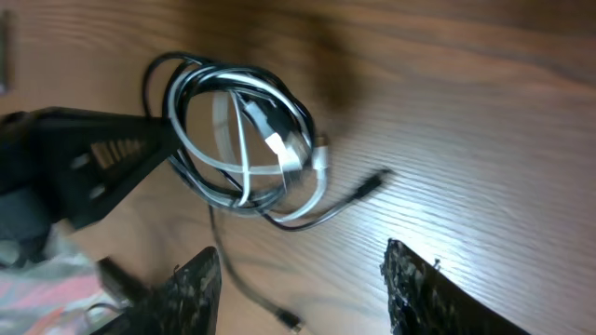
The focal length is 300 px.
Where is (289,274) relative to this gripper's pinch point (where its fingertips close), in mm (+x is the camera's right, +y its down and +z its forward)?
(-6, 69, 195)

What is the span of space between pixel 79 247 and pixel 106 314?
0.268 meters

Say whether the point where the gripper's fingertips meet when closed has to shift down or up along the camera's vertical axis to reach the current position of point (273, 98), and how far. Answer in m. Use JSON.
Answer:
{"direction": "up", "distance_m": 0.073}

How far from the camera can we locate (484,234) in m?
0.179

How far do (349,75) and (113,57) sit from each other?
330mm

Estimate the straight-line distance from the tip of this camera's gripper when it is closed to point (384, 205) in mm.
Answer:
134

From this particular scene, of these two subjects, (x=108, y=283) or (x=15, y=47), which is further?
(x=15, y=47)

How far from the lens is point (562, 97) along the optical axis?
143mm

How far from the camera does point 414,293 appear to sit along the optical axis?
7.0 cm

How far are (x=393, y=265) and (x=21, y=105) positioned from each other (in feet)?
2.884

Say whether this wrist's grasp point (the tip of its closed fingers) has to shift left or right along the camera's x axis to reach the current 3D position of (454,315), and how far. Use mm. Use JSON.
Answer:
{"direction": "right", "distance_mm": 31}

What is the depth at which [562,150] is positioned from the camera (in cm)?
14.8

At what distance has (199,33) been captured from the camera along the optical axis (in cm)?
27.8

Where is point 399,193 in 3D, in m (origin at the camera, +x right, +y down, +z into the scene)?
(0.071, 0.018, 0.204)

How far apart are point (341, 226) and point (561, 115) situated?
0.493ft

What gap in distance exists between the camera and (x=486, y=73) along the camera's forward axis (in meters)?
0.158

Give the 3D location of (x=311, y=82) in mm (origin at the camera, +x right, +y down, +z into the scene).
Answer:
(12, -61, 222)

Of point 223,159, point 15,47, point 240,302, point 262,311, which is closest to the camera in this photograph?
point 223,159

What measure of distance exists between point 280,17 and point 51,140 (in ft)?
0.545

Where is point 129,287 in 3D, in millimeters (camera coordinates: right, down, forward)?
(-288, 211, 522)

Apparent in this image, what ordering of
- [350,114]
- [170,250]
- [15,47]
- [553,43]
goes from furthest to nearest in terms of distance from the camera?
1. [15,47]
2. [170,250]
3. [350,114]
4. [553,43]

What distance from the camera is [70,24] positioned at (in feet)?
1.408

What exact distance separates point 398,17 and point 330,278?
205 mm

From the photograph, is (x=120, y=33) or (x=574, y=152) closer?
(x=574, y=152)

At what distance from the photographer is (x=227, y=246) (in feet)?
1.109

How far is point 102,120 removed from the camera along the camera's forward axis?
0.604ft

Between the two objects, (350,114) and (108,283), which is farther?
(108,283)
